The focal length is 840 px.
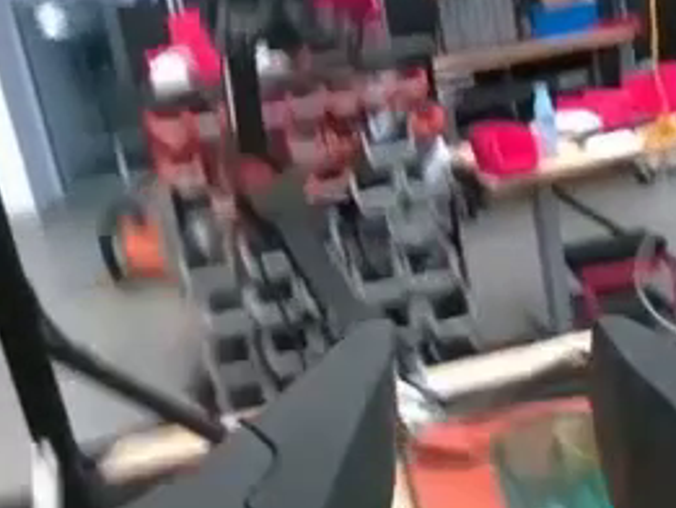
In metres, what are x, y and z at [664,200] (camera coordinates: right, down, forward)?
(1.877, -0.304, 4.652)

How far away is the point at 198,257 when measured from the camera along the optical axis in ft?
8.756

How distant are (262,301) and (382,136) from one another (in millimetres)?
636

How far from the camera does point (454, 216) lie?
105.59 inches

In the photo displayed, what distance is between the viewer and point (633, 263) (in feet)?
10.036

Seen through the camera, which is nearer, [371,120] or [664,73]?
[371,120]

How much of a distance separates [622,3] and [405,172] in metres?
3.314

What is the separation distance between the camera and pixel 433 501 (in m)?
0.877

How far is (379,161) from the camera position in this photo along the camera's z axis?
254.4cm

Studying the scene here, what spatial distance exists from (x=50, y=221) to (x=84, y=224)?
0.839 feet

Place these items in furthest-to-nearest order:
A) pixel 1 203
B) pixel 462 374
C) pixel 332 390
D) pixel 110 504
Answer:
pixel 462 374
pixel 110 504
pixel 1 203
pixel 332 390

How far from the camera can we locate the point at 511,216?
4.939m

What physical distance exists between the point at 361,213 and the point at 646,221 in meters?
2.360

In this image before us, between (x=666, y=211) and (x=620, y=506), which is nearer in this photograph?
(x=620, y=506)

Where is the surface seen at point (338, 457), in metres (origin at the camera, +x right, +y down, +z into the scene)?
(0.000, 0.016, 0.069)

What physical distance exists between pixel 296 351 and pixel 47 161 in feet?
11.588

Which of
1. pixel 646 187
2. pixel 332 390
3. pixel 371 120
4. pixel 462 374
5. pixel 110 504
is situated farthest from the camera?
pixel 646 187

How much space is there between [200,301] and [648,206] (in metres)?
2.933

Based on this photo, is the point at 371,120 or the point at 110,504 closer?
the point at 110,504

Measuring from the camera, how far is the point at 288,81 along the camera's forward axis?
2.525 m

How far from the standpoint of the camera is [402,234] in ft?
8.581

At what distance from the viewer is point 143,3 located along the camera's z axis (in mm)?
5363

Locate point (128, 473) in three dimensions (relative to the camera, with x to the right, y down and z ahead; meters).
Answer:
(-0.250, 0.263, 1.050)
